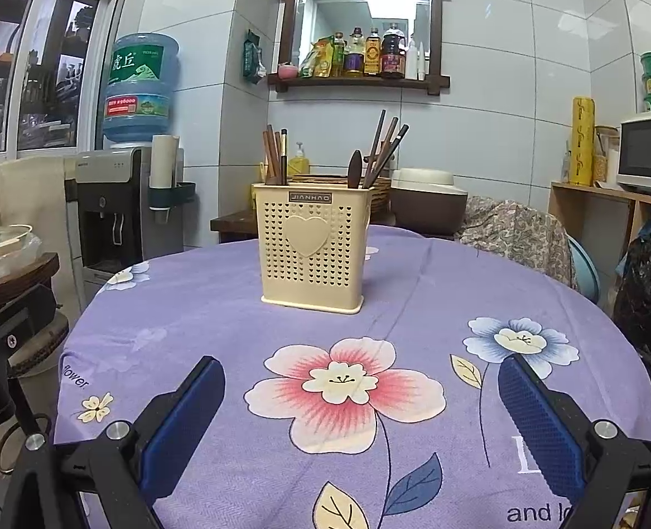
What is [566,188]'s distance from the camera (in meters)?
1.10

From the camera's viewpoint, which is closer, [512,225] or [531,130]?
[512,225]

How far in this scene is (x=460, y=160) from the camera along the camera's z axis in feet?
4.28

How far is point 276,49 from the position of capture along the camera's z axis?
4.391 feet

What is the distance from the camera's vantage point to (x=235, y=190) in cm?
126.7

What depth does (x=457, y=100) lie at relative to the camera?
48.72 inches

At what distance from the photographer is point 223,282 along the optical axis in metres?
0.52

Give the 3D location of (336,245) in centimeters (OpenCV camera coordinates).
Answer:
(1.3, -2.2, 40.7)

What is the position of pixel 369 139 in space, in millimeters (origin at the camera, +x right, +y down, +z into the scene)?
(176, -527, 1371)

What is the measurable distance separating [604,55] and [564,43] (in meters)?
0.21

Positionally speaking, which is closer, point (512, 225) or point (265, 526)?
point (265, 526)

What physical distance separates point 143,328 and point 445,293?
416mm

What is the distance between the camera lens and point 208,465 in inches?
7.45

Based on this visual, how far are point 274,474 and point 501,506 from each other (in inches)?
5.59

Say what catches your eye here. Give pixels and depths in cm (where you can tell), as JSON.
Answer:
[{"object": "purple tablecloth", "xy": [227, 301], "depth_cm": 45.3}, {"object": "cream holder", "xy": [312, 256], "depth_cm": 41.8}, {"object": "utensils", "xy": [380, 150]}]

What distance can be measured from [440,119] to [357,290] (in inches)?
45.01

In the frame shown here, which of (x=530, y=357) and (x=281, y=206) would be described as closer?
(x=530, y=357)

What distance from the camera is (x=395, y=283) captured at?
0.53 m
